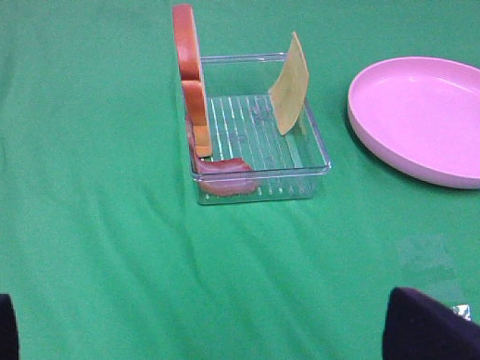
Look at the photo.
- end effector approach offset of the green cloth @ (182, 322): 21.8 cm
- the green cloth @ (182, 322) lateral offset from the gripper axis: 1.2 cm to the left
